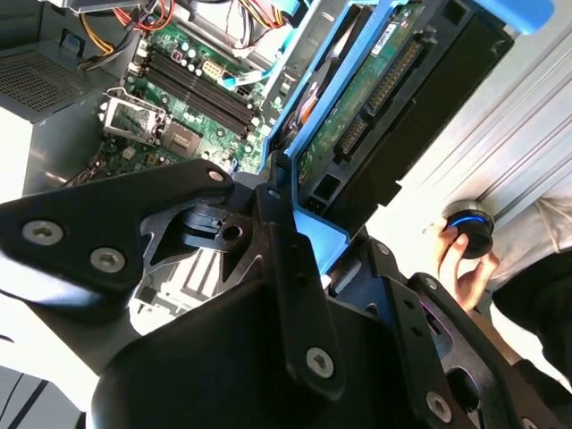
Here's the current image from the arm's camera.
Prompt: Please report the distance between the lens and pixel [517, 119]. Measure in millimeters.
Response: 403

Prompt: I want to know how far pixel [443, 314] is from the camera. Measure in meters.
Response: 0.109

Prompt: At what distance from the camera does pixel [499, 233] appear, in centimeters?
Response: 71.7

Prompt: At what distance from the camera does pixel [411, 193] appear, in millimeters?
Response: 471

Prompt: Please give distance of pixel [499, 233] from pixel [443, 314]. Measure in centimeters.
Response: 72.1

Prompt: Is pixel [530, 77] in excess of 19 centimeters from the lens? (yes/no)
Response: yes

